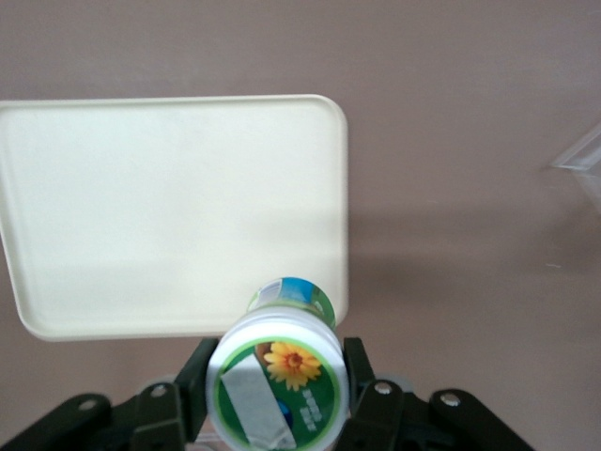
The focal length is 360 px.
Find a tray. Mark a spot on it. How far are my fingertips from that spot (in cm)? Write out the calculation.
Where the fingertips would meet: at (282, 350), depth: about 15.5 cm
Tray: at (151, 210), depth: about 40.9 cm
Forward = object depth - fingertip depth = 40.9 - 15.5 = 25.4 cm
Right of the fingertips: about -16.4 cm
Down from the fingertips: about -7.0 cm
Distance = sqrt(forward^2 + right^2 + down^2) = sqrt(25.4^2 + (-16.4)^2 + (-7.0)^2) = 31.0 cm
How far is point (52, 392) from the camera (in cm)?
46.0
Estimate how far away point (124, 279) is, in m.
0.427
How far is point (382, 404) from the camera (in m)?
0.097
